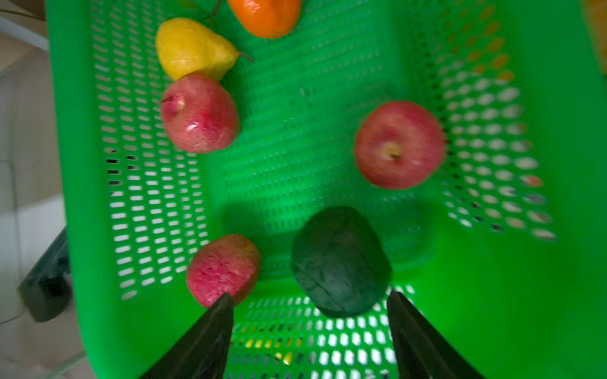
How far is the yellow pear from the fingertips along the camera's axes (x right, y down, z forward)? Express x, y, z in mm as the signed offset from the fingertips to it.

(-97, -156, 81)

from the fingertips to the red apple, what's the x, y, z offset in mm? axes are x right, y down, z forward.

(54, -73, 34)

